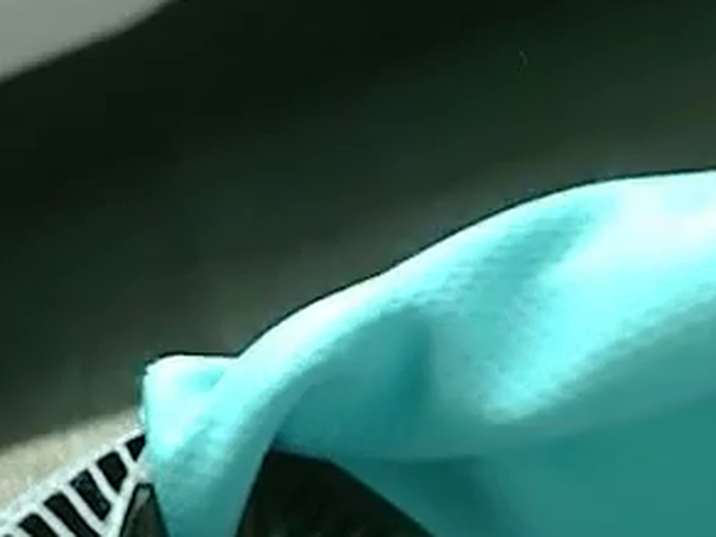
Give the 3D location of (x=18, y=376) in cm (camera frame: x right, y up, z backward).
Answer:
(-15.2, -4.8, -49.0)

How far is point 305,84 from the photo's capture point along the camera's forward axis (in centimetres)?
54.4

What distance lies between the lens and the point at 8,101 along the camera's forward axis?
0.599m

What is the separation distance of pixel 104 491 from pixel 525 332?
0.047 metres

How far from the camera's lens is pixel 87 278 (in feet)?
1.680

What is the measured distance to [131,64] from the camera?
588 millimetres

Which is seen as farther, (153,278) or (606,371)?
(153,278)

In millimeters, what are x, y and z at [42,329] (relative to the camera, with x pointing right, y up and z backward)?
(-144, -28, -501)

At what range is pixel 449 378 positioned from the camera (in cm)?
11.7

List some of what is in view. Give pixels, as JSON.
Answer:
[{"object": "shirt", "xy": [695, 337]}]

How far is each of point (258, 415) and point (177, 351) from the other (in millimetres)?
370

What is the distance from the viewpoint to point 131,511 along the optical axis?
0.113m

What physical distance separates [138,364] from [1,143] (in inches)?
7.03

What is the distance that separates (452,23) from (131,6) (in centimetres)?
17.1

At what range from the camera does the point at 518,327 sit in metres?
0.117

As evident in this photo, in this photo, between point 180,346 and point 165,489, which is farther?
point 180,346

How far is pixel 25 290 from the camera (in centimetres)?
51.8

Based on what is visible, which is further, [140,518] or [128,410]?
[128,410]
